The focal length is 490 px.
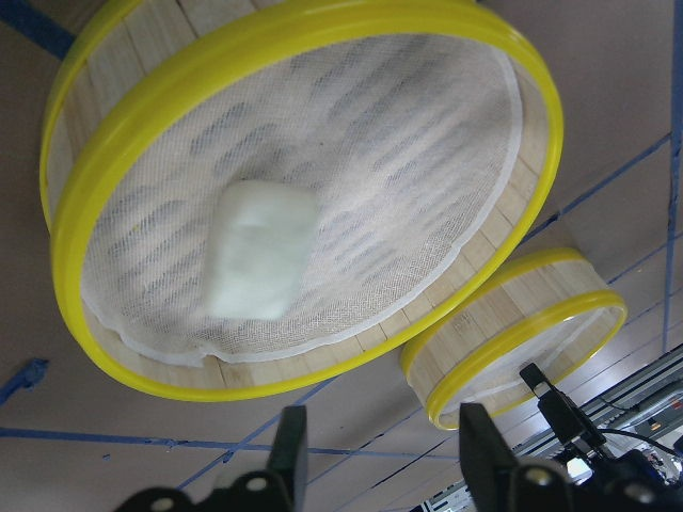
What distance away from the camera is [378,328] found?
31.1 cm

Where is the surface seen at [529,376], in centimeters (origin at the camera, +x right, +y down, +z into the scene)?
(21.5, 13.7, 57.4)

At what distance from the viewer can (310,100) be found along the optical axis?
0.18 meters

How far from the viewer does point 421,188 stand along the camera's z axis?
0.26 m

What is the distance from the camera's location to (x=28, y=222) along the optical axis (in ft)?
0.70

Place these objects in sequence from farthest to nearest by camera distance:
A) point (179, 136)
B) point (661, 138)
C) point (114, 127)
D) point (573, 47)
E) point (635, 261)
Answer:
point (635, 261), point (661, 138), point (573, 47), point (179, 136), point (114, 127)

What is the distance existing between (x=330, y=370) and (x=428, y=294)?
0.250 feet

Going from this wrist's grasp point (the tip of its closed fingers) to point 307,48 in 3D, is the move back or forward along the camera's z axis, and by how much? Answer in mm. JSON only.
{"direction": "back", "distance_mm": 30}

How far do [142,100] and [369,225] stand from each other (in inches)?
5.96

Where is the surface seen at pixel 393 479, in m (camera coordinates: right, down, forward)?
(0.089, 0.403, 0.899)

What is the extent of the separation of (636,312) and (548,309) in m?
0.42

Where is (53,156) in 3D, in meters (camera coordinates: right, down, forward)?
(-0.100, -0.035, 0.170)

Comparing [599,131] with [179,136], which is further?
[599,131]

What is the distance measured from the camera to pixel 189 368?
256mm

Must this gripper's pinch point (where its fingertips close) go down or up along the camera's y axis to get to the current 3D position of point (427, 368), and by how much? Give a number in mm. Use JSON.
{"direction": "down", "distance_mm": 45}

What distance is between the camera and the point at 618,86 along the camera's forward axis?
12.35 inches

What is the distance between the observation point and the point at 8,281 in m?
0.23

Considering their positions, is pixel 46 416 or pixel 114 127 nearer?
pixel 114 127

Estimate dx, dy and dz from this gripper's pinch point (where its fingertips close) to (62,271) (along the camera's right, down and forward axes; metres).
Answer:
(-0.099, -0.053, -0.008)

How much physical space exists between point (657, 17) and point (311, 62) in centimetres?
23.2

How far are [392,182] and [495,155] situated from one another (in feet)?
0.18

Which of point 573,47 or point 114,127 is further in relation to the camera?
point 573,47

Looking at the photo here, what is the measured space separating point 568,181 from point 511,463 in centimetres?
30.9

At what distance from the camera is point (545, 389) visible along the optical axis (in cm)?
55.1

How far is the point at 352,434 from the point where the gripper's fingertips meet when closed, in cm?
48.6

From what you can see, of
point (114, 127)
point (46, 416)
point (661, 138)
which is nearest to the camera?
point (114, 127)

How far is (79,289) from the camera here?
0.527ft
